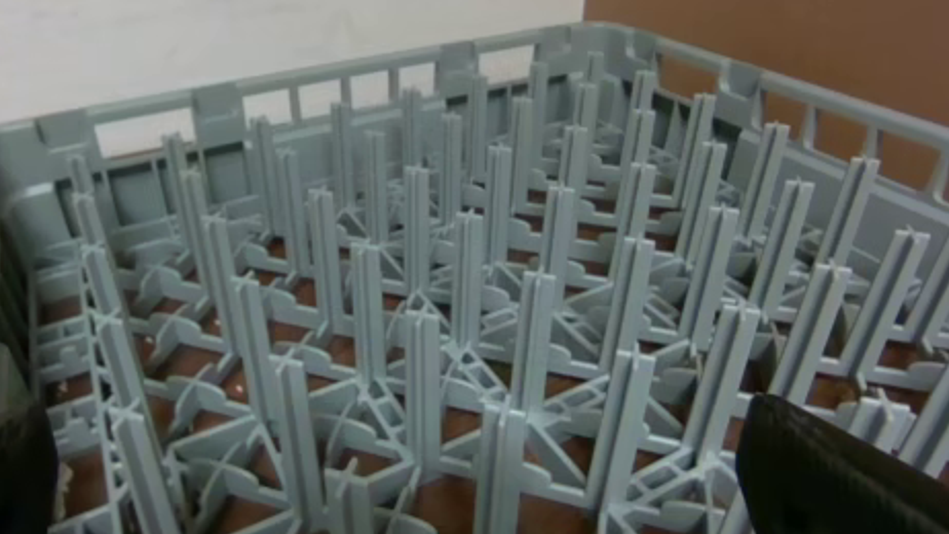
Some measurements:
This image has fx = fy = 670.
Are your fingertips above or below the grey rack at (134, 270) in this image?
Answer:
below
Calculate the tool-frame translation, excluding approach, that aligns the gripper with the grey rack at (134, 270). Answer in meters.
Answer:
left 0.163m and down 0.127m
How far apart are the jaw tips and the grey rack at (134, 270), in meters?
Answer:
0.346m
